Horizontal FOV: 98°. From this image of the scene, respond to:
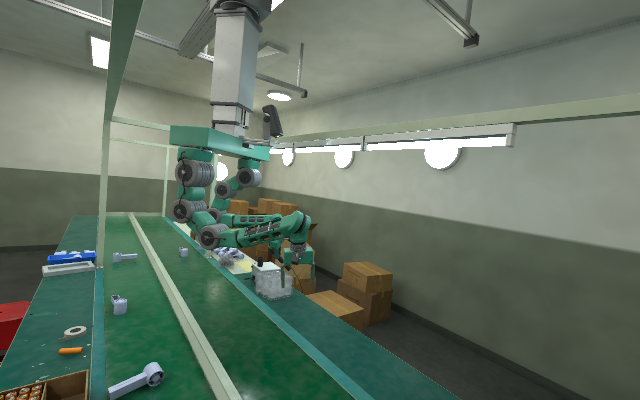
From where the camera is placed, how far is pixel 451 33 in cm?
240.5

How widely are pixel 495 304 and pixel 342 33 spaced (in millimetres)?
2917

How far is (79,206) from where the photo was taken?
4.570 m

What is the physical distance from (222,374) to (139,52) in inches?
158.68

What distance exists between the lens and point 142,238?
2743mm

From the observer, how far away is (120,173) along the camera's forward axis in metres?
4.855

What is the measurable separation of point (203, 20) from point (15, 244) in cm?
491.4

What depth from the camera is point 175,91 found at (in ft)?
16.956

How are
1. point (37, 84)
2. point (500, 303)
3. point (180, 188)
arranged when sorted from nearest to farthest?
point (180, 188) < point (500, 303) < point (37, 84)

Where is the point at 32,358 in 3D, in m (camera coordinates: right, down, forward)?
(-1.069, 0.589, 1.037)

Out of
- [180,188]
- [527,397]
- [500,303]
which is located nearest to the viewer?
[180,188]

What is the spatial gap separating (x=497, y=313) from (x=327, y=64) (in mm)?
3173

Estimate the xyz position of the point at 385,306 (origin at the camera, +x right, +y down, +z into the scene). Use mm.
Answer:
(751, 1221, 3195)

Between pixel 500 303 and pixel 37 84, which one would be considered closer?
pixel 500 303

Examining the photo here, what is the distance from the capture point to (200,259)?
2.385 m

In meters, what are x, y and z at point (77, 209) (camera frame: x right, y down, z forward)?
(-3.965, 0.155, 4.559)

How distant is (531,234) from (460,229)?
0.610 m

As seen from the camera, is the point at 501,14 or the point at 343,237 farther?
the point at 343,237

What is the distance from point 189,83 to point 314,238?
10.881 ft

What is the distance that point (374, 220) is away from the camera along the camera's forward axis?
3.824 metres

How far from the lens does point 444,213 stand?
305.6 cm

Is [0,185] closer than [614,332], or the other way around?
[614,332]

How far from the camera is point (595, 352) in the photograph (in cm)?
209.8
